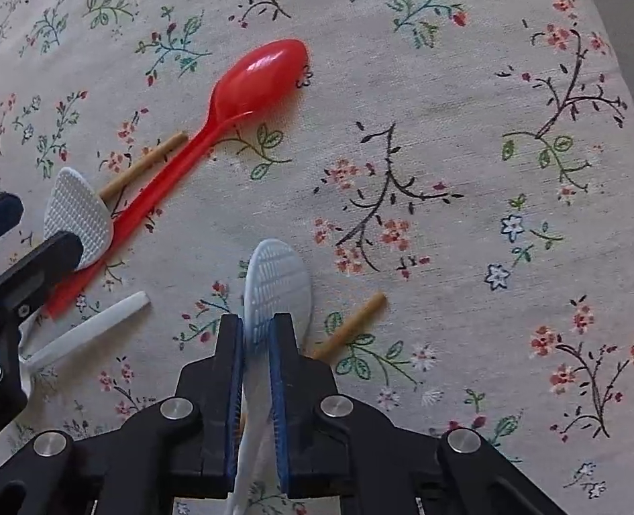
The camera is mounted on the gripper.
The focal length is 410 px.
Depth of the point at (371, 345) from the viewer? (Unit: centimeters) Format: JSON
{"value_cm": 15.4}
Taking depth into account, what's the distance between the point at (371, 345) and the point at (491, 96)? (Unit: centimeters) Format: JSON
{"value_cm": 10.3}
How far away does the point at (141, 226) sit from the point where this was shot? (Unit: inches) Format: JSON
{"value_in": 7.0}
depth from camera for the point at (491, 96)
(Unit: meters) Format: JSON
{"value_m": 0.134}
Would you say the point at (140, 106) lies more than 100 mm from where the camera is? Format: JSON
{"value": true}
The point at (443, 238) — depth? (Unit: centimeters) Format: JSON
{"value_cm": 14.4}
